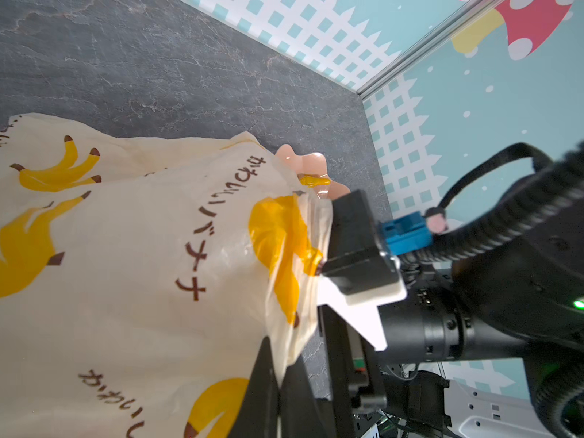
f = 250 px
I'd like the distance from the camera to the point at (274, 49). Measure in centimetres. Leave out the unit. 61.8
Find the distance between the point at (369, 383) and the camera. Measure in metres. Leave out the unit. 0.136
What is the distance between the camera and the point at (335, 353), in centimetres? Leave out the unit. 14.4
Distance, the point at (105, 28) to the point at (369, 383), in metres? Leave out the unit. 0.509
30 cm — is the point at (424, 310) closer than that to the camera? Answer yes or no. Yes.
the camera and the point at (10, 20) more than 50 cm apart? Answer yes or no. No.
